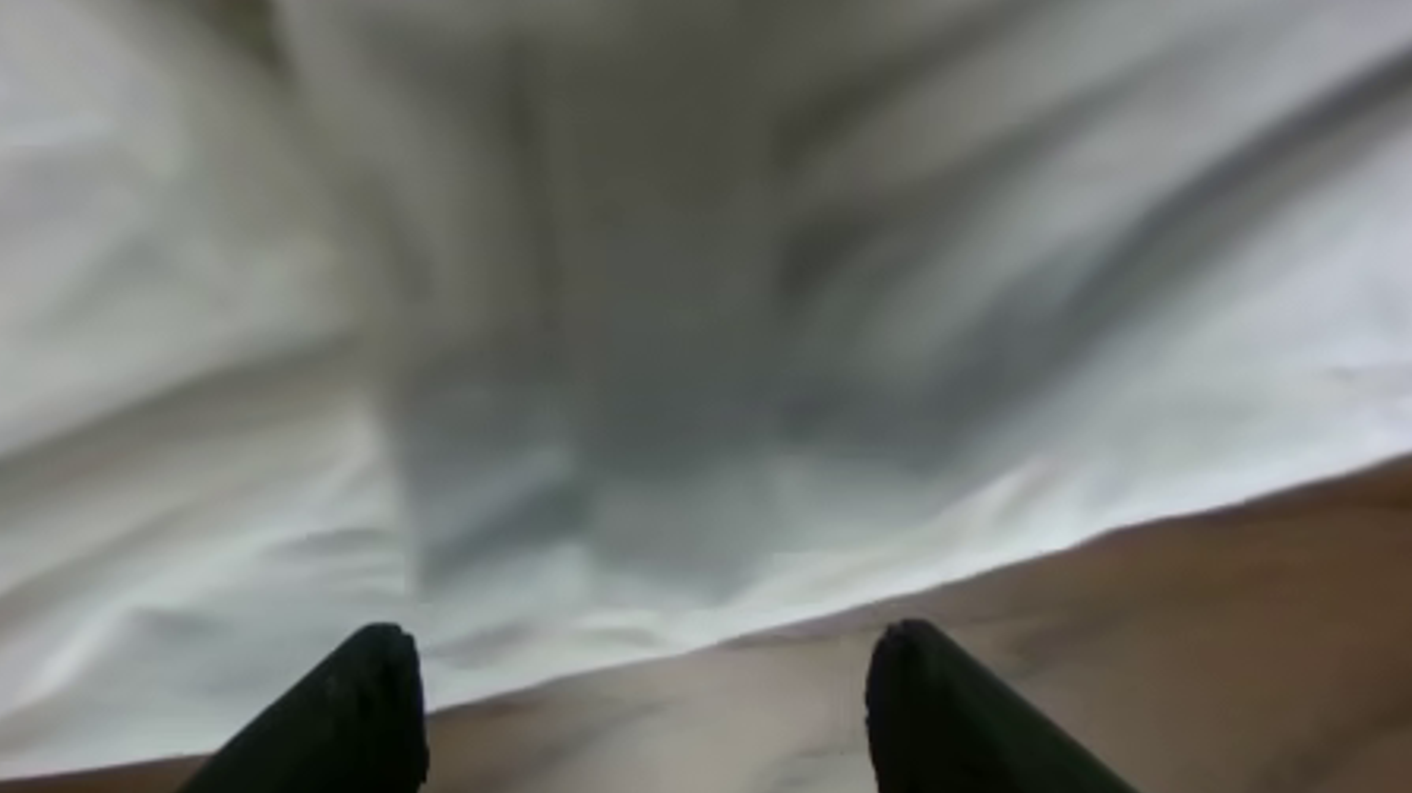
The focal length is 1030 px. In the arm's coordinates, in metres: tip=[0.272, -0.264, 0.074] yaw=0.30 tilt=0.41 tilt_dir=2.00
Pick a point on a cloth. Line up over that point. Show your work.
Cloth: pixel (1189, 77)
Spot straight below the gripper: (669, 489)
Gap right in the picture ≈ 0.084 m
Gap up in the picture ≈ 0.070 m
Picture right, in the arm's axes = (cos(yaw), sin(yaw)) = (cos(0.30), sin(0.30)) = (0.955, 0.296)
Picture up, in the arm's axes = (-sin(yaw), cos(yaw)) = (-0.296, 0.955)
Move = gap right × picture right + gap up × picture up = 0.084 × (0.955, 0.296) + 0.070 × (-0.296, 0.955) = (0.059, 0.092) m
New position = tip + move = (0.272, -0.264) + (0.059, 0.092) = (0.331, -0.172) m
Length of the move = √(0.059² + 0.092²) = 0.109 m
Lined up before moving (within 0.02 m)? 0.109 ≥ 0.02, so no
